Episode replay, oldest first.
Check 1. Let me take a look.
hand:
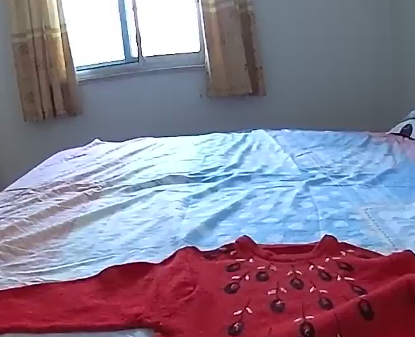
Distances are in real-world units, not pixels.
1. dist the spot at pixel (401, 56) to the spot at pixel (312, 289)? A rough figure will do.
Roughly 8 feet in a straight line.
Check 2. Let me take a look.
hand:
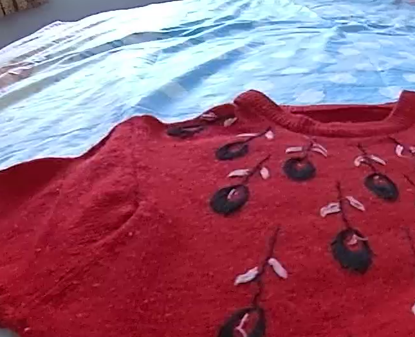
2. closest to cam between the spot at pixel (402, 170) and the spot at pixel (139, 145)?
The spot at pixel (402, 170) is the nearer one.
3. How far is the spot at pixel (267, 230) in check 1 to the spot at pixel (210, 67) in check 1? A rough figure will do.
It comes to 6 feet.
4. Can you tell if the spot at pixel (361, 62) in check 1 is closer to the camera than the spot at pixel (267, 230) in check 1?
No
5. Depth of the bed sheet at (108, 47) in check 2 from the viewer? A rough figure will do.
Depth: 2 feet.
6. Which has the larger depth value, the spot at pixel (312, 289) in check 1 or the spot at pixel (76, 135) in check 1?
The spot at pixel (76, 135) in check 1 is farther.
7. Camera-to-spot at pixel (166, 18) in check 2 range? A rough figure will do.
Maybe 3 feet.
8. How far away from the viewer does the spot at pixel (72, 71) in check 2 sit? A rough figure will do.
Close to 2 feet.
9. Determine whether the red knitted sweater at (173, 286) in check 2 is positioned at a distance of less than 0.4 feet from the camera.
No
